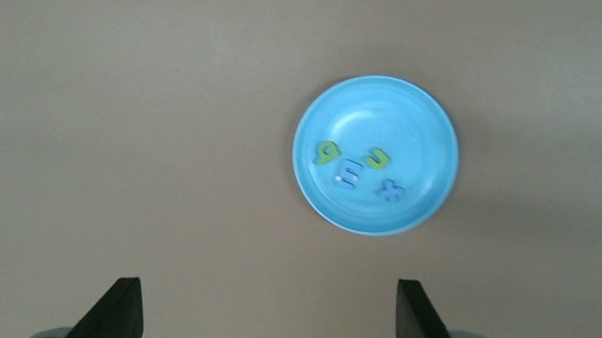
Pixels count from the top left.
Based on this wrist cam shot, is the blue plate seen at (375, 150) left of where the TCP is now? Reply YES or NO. NO
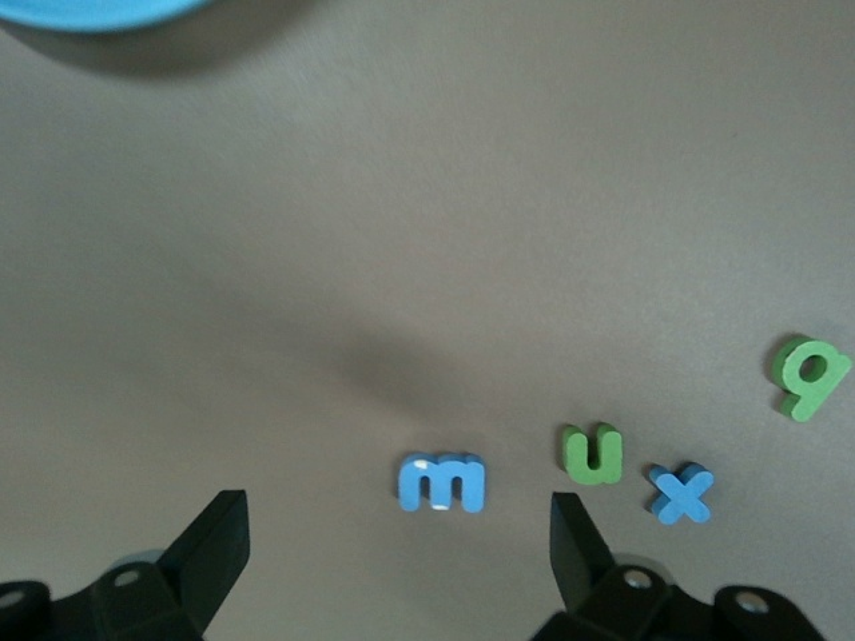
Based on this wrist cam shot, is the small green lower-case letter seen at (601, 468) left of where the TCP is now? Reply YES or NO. NO
